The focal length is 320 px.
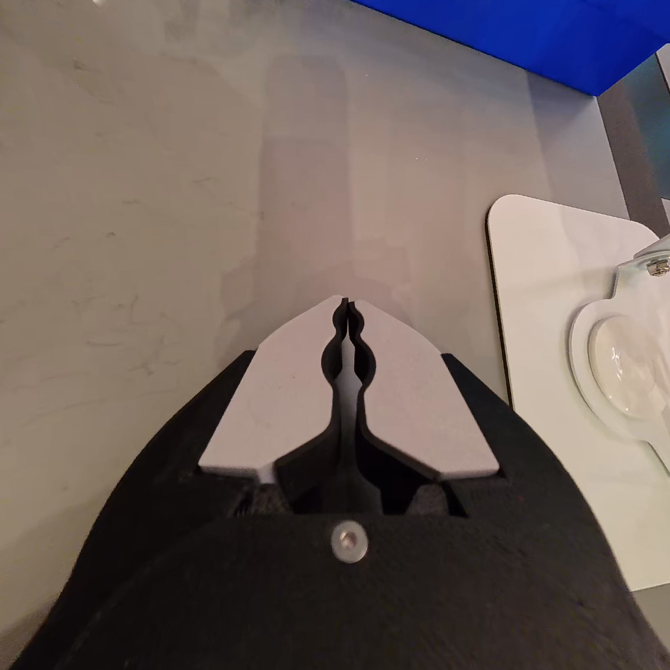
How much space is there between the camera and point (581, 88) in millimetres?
254

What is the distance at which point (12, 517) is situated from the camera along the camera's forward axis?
0.112 meters

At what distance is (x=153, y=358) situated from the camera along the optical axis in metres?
0.132

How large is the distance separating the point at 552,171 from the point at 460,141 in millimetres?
80

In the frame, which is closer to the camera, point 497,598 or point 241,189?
point 497,598

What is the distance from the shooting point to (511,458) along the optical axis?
0.067 meters

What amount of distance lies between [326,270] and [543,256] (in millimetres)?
146

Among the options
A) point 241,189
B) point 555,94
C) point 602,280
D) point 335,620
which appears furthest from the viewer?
point 555,94

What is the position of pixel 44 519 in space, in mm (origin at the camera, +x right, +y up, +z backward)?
(-97, -61, -114)

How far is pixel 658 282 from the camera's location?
21.7 cm

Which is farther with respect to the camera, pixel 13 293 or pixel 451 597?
pixel 13 293

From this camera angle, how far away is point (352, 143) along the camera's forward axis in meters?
0.182

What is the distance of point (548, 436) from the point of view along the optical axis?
6.59 inches

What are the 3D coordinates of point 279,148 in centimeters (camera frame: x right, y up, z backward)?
(-3.0, 10.2, -16.9)

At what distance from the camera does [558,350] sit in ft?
0.599

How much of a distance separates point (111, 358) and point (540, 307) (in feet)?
0.730

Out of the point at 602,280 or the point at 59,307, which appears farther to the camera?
the point at 602,280

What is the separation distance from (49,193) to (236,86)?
0.352ft

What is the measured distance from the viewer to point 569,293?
0.640ft

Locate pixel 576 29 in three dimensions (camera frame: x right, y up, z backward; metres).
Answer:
(0.176, 0.223, -0.211)

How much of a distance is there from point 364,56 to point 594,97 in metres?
0.225

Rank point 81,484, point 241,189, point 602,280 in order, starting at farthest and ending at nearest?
point 602,280 → point 241,189 → point 81,484

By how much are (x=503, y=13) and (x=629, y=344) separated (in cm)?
24.1
